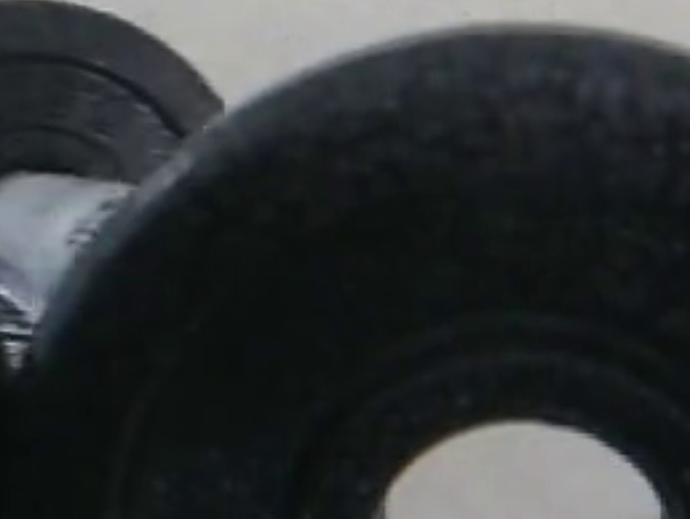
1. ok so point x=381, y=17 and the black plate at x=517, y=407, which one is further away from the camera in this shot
point x=381, y=17
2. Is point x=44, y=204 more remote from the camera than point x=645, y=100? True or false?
true
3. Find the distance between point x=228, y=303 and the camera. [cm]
approximately 10.6cm
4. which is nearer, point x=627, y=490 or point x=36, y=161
point x=36, y=161
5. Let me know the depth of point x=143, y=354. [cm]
approximately 10.8cm
